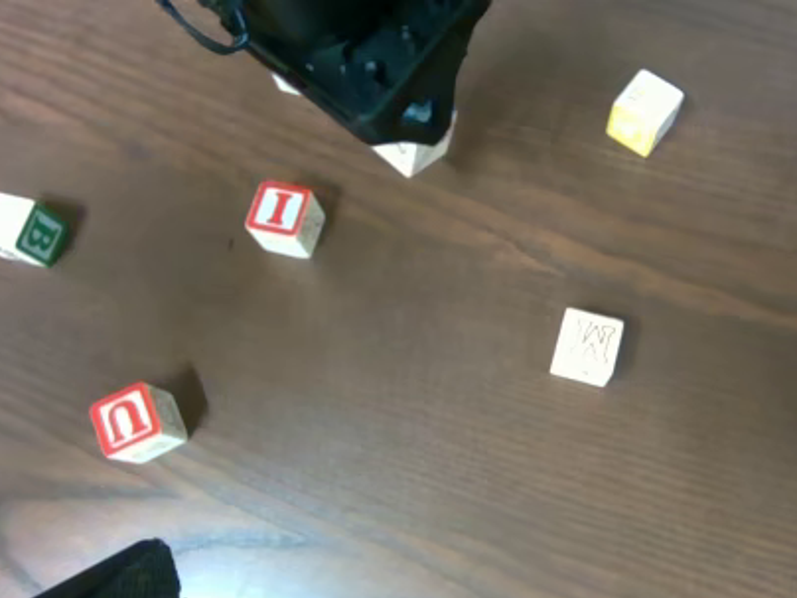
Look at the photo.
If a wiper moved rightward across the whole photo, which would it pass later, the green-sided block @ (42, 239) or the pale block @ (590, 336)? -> the pale block
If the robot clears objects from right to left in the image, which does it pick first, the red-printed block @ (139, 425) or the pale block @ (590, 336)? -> the pale block
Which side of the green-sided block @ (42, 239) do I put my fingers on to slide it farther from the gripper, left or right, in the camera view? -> right
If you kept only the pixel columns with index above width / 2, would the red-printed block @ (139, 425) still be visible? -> no
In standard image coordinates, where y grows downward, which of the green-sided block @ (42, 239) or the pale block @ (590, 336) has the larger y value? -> the pale block
